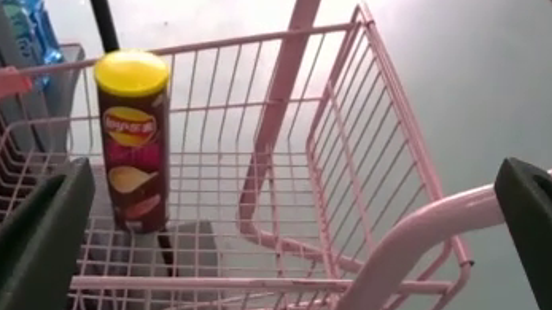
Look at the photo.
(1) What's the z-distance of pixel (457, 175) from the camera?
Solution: The camera is separated from pixel (457, 175) by 153 cm.
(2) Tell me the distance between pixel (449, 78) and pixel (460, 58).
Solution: Between pixel (449, 78) and pixel (460, 58), the distance is 12 cm.
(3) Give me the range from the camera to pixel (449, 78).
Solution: The picture puts pixel (449, 78) at a depth of 181 cm.
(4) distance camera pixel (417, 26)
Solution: The camera depth at pixel (417, 26) is 202 cm.
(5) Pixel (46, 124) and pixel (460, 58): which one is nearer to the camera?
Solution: Comparing pixel (46, 124) and pixel (460, 58), the smaller distance from the camera belongs to pixel (46, 124).
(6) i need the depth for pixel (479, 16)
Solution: The distance between the lens and pixel (479, 16) is 206 cm.
